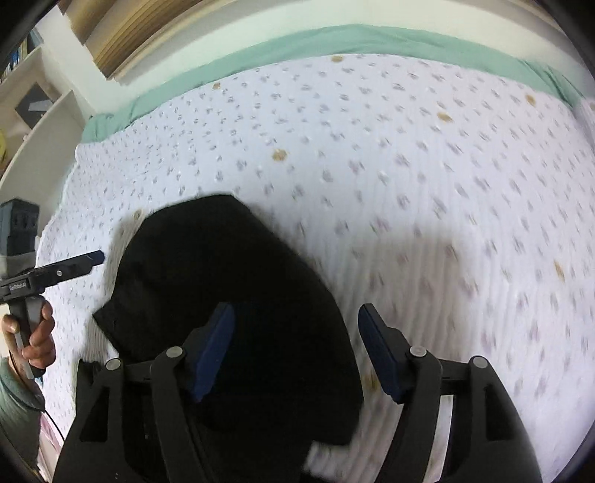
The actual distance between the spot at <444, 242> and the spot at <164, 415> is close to 20.3 centimetres.
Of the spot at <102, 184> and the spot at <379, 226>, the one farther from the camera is the spot at <102, 184>.
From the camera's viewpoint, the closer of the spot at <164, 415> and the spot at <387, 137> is the spot at <164, 415>.
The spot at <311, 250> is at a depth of 18.9 centimetres.
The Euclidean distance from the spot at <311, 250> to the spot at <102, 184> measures 54.1 centimetres.
